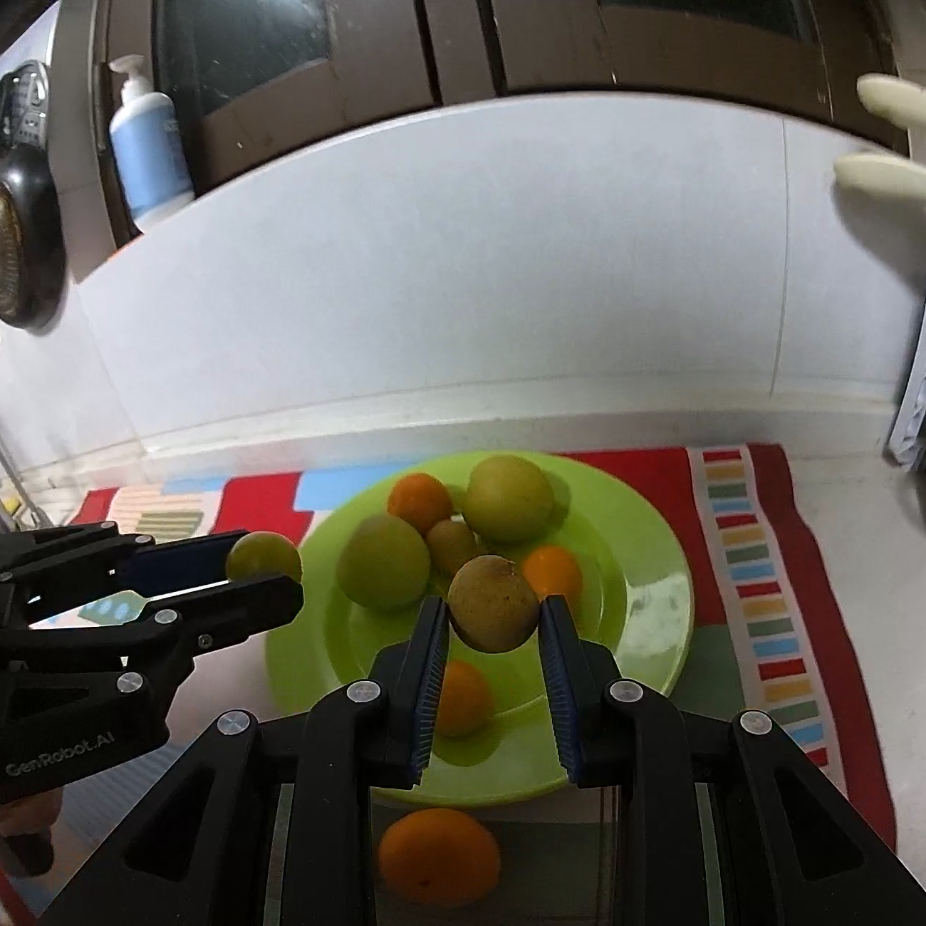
Does the brown-yellow fruit seen at (492, 602) measure less than 1 centimeter from side to side? (yes/no)
No.
The brown-yellow fruit seen at (492, 602) and the lime green plate: which is further from the camera? Reply in plain English.
Of the brown-yellow fruit seen at (492, 602) and the lime green plate, the more distant from the viewpoint is the lime green plate.
